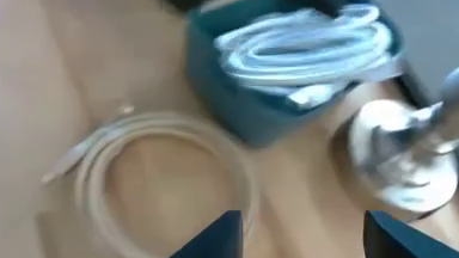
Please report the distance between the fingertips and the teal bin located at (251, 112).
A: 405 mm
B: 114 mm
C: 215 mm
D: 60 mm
C
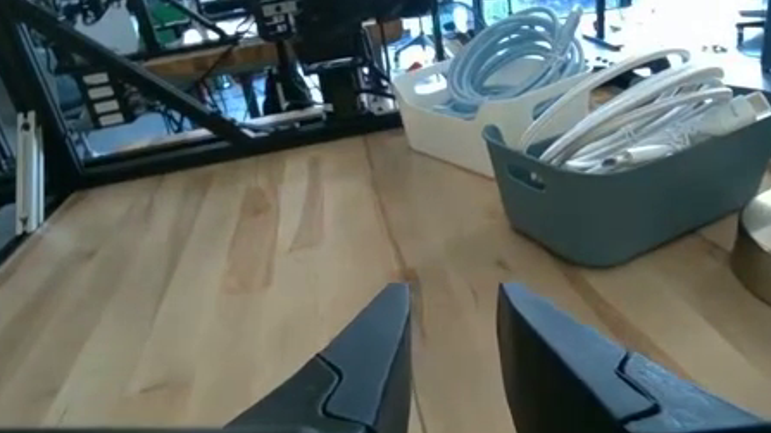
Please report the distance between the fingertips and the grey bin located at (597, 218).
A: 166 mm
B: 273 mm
B
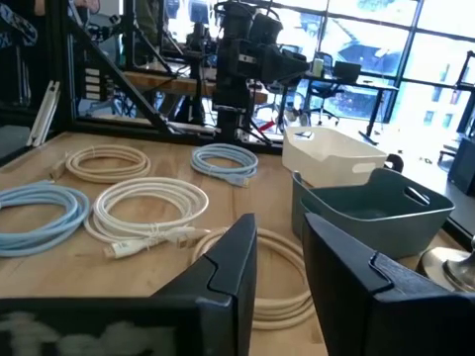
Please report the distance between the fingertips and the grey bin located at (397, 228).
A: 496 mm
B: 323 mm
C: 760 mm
B
